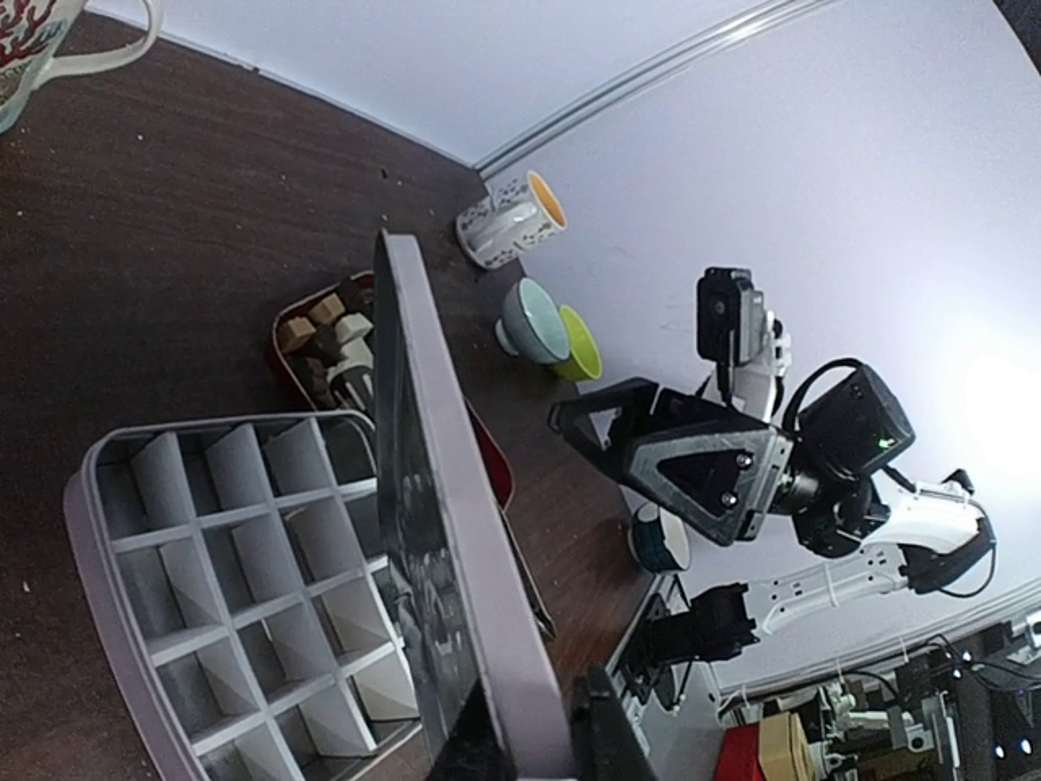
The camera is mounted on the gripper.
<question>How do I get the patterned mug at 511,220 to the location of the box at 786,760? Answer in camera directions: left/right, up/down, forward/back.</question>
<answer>right 40.7 cm, then down 75.6 cm, then forward 1.8 cm</answer>
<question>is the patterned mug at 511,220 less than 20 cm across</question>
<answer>yes</answer>
